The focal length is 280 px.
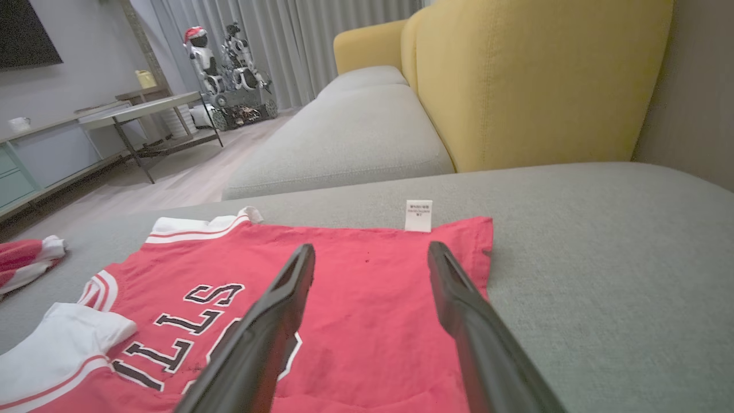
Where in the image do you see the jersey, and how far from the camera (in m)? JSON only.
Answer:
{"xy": [355, 286], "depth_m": 0.245}

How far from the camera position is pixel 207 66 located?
3163 mm

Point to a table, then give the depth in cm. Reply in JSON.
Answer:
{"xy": [138, 109], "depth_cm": 173.6}

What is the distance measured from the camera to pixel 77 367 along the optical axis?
0.210 metres

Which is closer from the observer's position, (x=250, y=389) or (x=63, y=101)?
(x=250, y=389)

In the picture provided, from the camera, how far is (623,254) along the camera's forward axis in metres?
0.240

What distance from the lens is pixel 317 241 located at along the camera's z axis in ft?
1.006

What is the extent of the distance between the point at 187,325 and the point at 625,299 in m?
0.356

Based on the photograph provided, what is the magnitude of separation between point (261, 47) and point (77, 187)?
7.969ft

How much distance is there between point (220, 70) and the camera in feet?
10.770

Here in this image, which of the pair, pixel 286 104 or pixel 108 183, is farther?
pixel 286 104

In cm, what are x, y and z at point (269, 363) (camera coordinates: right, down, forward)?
(-2.4, 3.3, 6.8)

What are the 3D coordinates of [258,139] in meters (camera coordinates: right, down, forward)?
(-0.954, -0.787, 2.465)

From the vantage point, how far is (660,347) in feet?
0.569

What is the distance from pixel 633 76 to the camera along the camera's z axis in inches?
16.97

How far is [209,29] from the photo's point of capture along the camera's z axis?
3260mm

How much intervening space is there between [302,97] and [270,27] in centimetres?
81.8

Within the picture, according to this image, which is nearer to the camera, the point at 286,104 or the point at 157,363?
the point at 157,363

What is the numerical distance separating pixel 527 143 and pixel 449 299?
1.716ft
